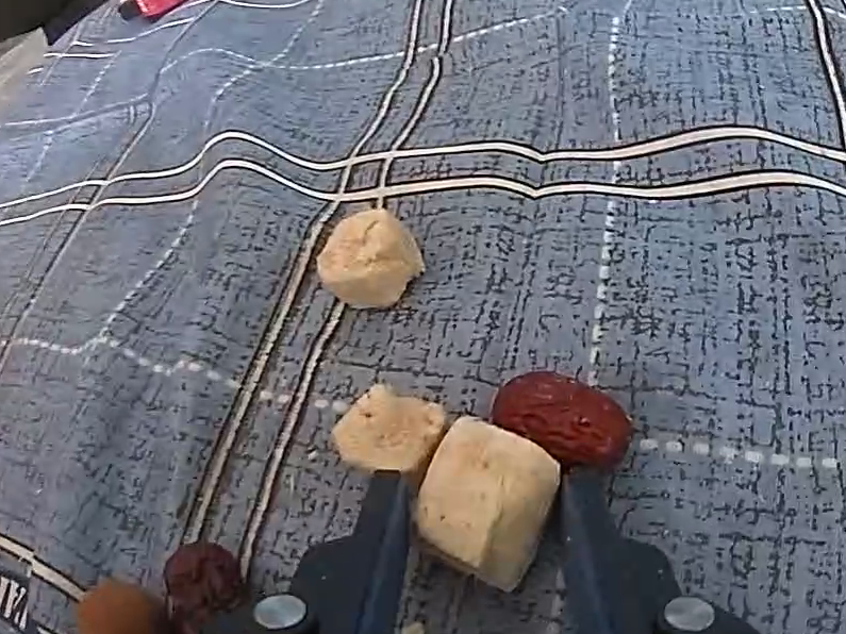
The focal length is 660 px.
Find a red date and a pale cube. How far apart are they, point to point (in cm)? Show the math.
Red date: pixel (560, 419), depth ≈ 12.4 cm
Pale cube: pixel (487, 517), depth ≈ 10.8 cm
Offset in the image plane ≈ 2.0 cm
Depth offset = 12.4 - 10.8 = 1.6 cm
Distance = √(offset in the image plane² + depth offset²) = √(2.0² + 1.6²) = 2.6 cm
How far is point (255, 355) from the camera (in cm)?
16.7
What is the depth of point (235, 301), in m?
0.18
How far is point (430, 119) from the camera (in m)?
0.21
